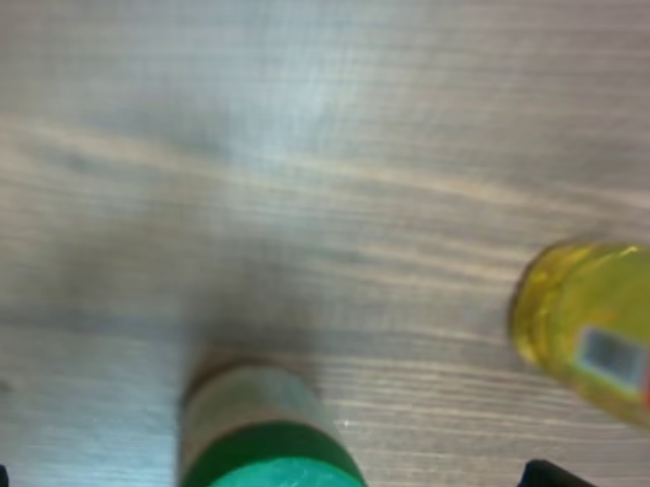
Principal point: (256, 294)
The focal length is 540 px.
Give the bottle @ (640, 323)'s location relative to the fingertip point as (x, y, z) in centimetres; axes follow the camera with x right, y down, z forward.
(13.7, -2.3, 9.2)
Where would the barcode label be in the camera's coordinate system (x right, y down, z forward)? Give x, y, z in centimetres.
(13.0, 2.3, 19.4)
